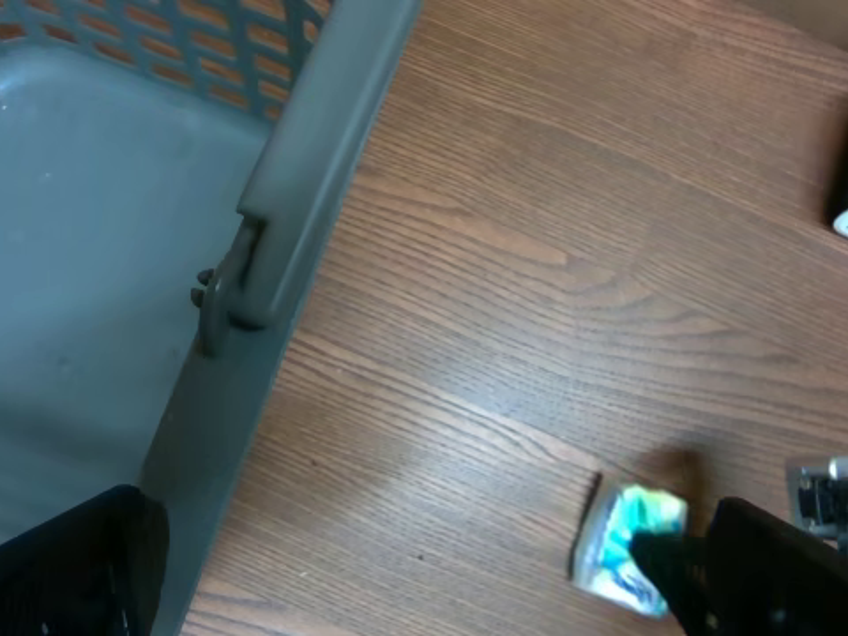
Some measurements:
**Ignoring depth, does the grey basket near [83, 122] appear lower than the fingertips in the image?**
No.

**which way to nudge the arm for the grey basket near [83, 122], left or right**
The grey basket near [83, 122]? left.

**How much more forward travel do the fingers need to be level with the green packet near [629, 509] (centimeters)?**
About 20.2 cm, forward only.

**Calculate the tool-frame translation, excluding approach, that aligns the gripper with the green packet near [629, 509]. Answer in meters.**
You'd move 0.127 m right and 0.195 m down.

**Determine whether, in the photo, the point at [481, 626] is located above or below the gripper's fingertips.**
In the photo, the point at [481, 626] is below the gripper's fingertips.

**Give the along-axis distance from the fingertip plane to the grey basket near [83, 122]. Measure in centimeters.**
I'd say 32.6 cm.

